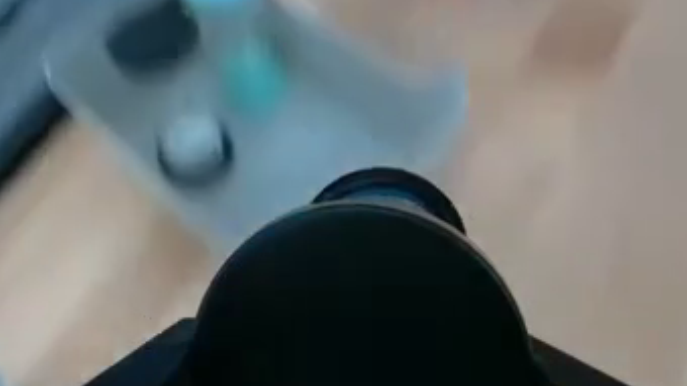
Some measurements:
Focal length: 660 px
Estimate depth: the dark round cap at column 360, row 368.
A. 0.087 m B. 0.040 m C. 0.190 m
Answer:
A.
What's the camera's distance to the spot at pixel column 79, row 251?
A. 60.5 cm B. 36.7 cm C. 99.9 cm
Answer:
B.
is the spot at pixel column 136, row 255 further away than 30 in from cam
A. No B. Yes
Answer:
A.
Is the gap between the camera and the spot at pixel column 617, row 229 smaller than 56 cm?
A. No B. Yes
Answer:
B.
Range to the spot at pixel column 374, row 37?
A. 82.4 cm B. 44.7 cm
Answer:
B.
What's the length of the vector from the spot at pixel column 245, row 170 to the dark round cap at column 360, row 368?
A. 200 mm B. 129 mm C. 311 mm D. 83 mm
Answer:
C.
